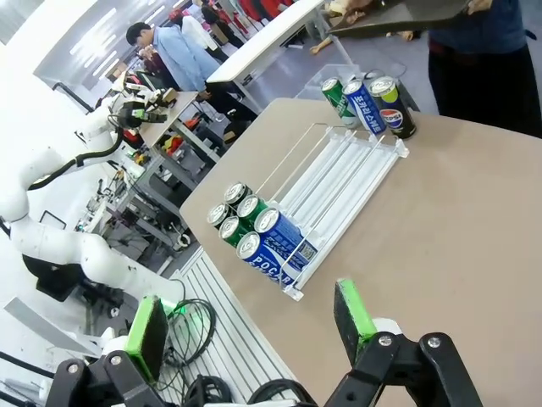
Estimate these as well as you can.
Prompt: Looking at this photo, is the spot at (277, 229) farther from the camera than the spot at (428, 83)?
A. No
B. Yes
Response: A. No

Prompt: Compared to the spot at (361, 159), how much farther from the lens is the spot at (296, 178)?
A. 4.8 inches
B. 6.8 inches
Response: A. 4.8 inches

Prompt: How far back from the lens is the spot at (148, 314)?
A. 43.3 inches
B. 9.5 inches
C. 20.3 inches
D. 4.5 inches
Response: D. 4.5 inches

